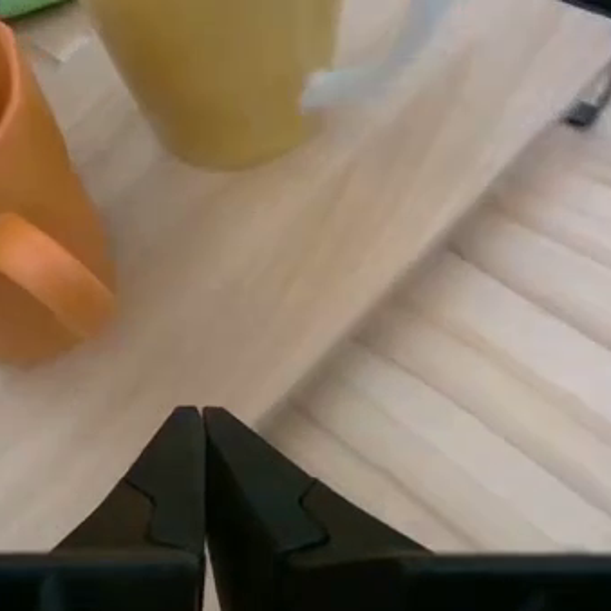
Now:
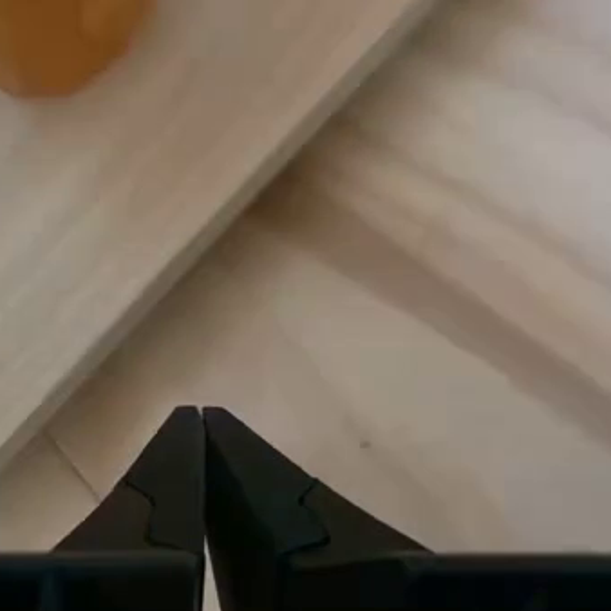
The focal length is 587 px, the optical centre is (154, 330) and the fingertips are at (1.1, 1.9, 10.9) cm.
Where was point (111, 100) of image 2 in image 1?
[89, 369]
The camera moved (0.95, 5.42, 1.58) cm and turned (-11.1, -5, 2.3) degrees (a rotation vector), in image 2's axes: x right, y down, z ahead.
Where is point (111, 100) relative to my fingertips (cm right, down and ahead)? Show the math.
Same point in image 1: (89, 369)
Lens distortion: small
Corrected for the turn = (89, 369) rotated by (11.1, 5, -2.3) degrees = (140, 256)
Disparity in y = 256 - 100 = 156 px
Pixels from centre = 256 - 330 = -74 px
Depth = (focal length * move down - pixels from centre * move ahead) / disparity = (587 * 5.42 - (-74) * 1.58) / 156 = (3181.54 - (-116.92)) / 156 = 3298.46 / 156 = 21.1 cm
Right of the camera = (x - centre x) * depth / focal length = (111 - 154) * 21.1 / 587 = -1.5 cm
Down from the camera = (y - centre y) * depth / focal length = (100 - 330) * 21.1 / 587 = -8.3 cm
From the fingertips = (right, down, depth) - fingertips = (-1.5, -8.3, 21.1) - (1.1, 1.9, 10.9) = (-2.6, -10.2, 10.2) cm
Between the fingers? no
